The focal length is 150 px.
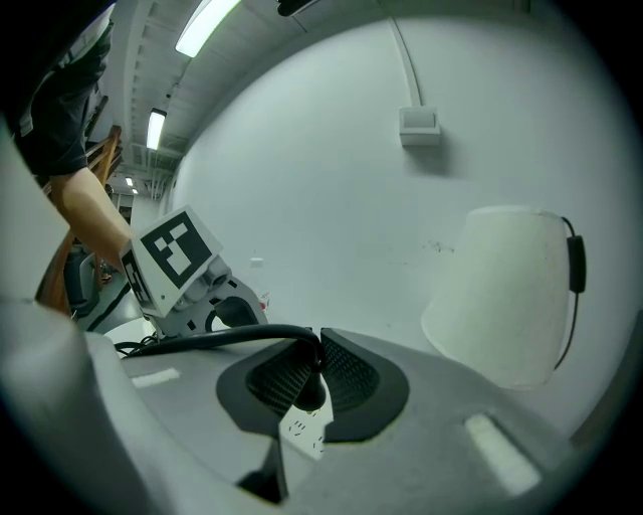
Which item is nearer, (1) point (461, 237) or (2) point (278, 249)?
(1) point (461, 237)

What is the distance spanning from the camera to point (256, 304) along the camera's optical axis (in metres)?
0.198

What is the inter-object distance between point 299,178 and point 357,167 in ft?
0.591

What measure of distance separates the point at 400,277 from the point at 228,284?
0.310m

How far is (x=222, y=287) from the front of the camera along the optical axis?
0.164m

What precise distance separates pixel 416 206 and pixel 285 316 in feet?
1.550

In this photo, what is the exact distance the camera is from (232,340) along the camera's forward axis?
6.2 centimetres

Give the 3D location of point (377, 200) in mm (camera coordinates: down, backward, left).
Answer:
(-123, -318, -128)

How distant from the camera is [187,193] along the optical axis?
128.4 cm

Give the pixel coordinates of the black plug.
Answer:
[306, 387]

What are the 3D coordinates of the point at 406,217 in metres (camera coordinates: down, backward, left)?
(-0.079, -0.287, -0.179)

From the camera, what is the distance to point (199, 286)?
127 millimetres

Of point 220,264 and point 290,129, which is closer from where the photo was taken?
point 220,264

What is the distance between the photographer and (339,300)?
37.2 cm

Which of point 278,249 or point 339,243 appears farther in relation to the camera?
point 278,249

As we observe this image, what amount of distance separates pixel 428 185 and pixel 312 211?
287 millimetres

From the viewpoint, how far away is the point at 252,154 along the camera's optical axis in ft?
1.895

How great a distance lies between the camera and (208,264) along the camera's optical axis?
5.10 inches
